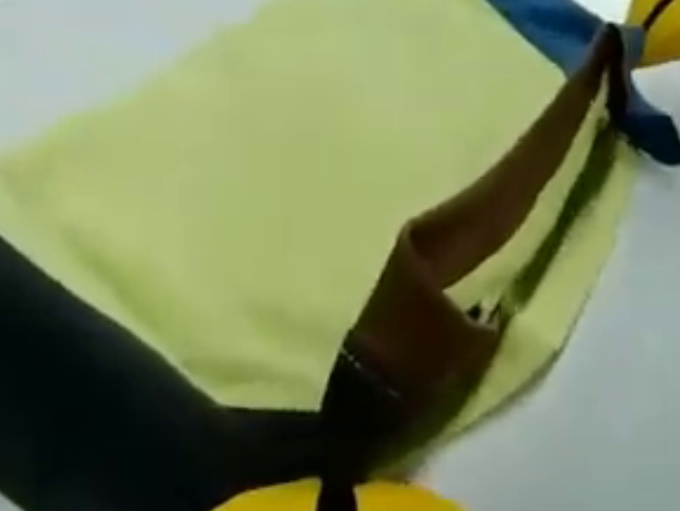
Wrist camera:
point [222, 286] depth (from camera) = 15 centimeters
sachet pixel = not in the image
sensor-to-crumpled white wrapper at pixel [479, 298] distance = not in this picture
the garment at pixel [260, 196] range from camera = 18 centimeters
